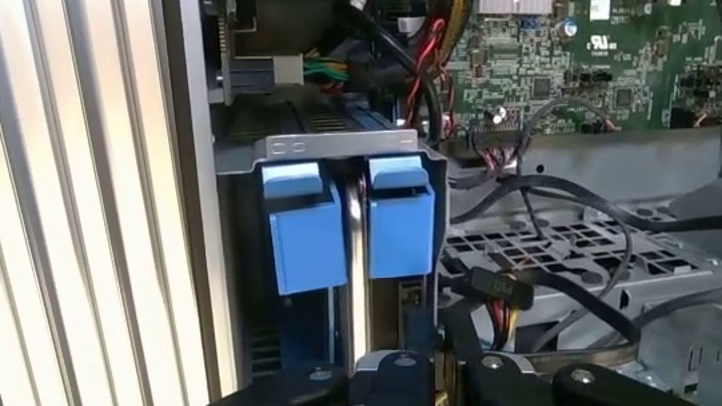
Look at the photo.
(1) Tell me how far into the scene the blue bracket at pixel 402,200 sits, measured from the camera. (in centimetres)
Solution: 16.2 centimetres.
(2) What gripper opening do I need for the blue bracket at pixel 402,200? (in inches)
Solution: 0.8 inches.
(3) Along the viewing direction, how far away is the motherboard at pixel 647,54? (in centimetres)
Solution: 32.9 centimetres.
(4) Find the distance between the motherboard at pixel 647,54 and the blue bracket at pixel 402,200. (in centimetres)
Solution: 24.3 centimetres.
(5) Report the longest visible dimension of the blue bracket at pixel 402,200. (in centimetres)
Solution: 3.9 centimetres.
